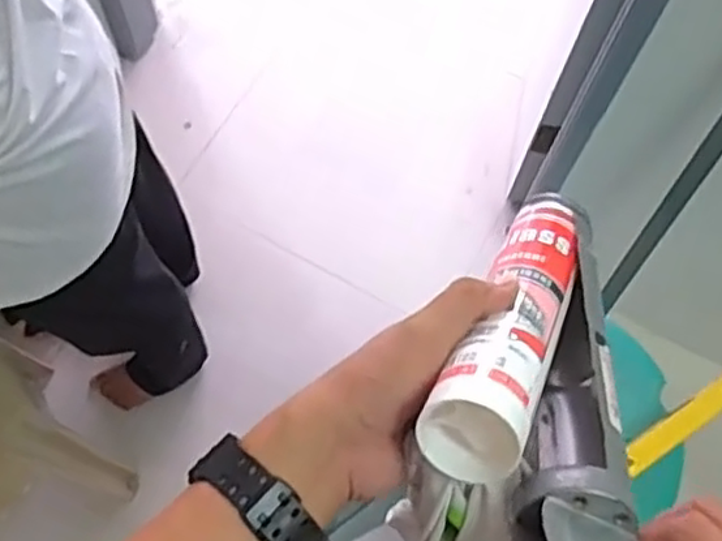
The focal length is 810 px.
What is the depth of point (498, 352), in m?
0.42
